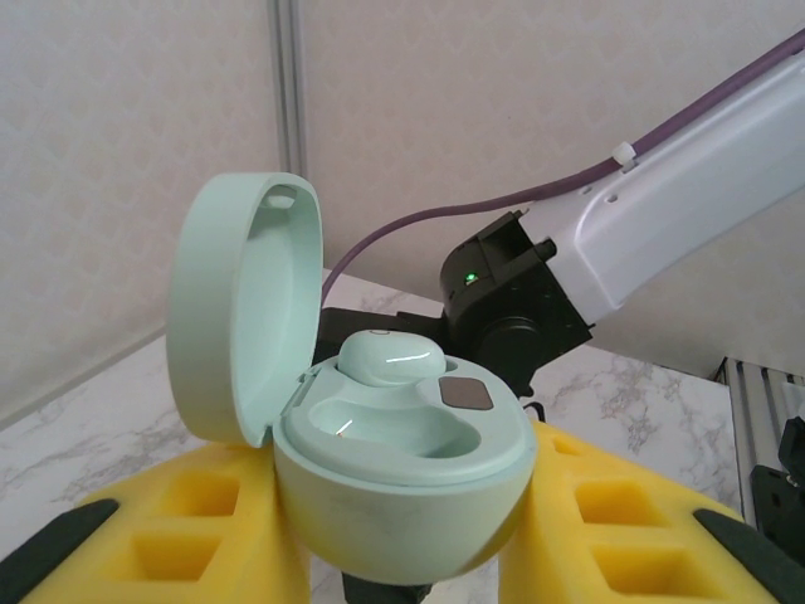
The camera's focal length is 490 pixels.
Question: Work out how long the earbud at x=375, y=357 is. Answer in a sentence.
Answer: The longest measurement of the earbud at x=375, y=357 is around 2.1 cm.

Question: Identify whichever of the earbud at x=375, y=357 and the charging case at x=404, y=478 lies farther from the camera. Answer in a sentence.
Answer: As for the earbud at x=375, y=357 and the charging case at x=404, y=478, the farther away is the earbud.

